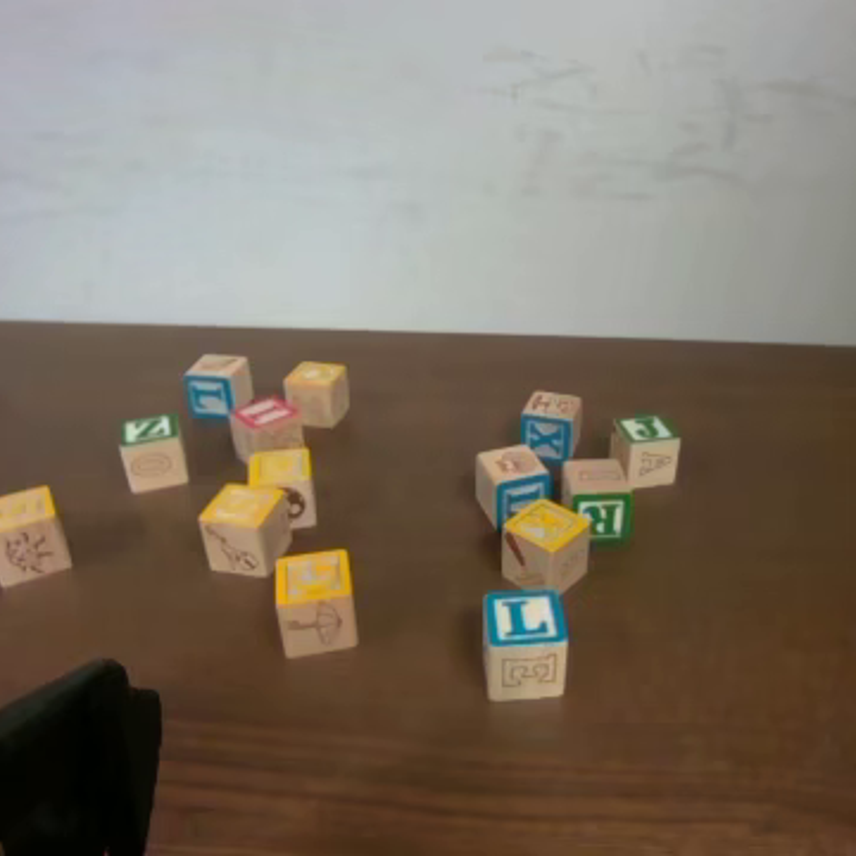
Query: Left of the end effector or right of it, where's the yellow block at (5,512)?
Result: left
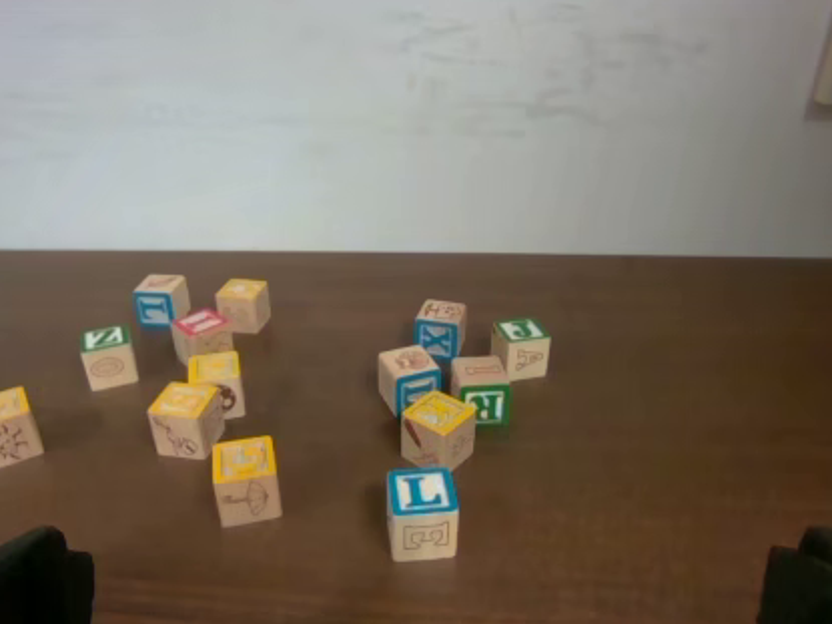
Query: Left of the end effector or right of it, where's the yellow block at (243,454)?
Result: left
